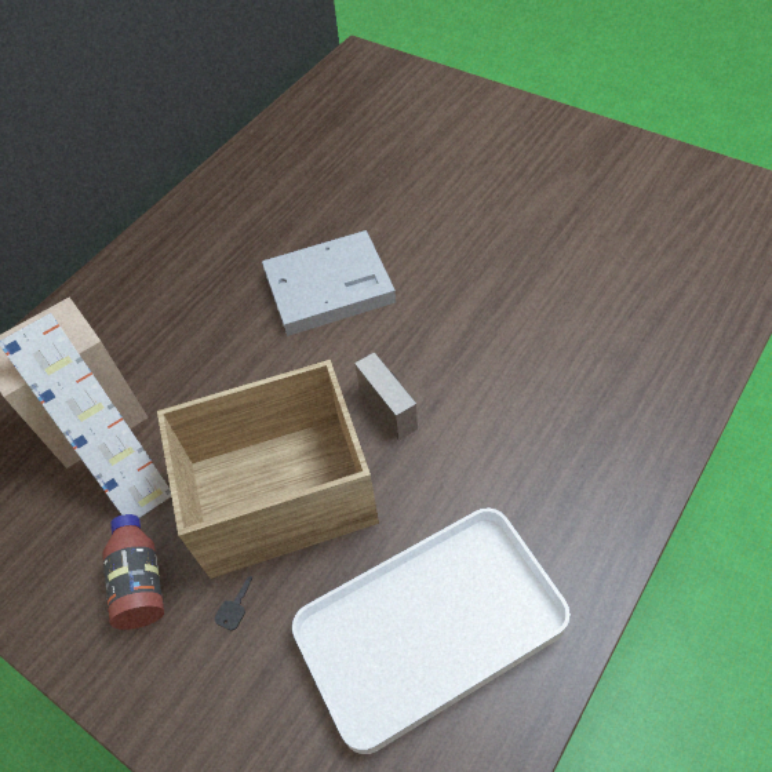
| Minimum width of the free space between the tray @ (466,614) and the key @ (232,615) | 5.9 cm |
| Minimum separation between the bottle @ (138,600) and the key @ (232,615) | 5.1 cm |
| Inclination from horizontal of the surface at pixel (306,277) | 0 degrees |
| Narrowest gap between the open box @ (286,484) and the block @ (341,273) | 14.4 cm |
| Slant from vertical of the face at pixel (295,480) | 90 degrees |
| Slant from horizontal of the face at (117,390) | 90 degrees |
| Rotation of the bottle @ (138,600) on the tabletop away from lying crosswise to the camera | 72 degrees |
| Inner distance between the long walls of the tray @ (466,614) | 14.0 cm |
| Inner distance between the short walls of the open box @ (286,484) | 17.8 cm |
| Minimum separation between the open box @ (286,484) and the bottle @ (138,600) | 4.7 cm |
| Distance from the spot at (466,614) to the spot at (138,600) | 32.7 cm |
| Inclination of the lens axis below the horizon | 55 degrees |
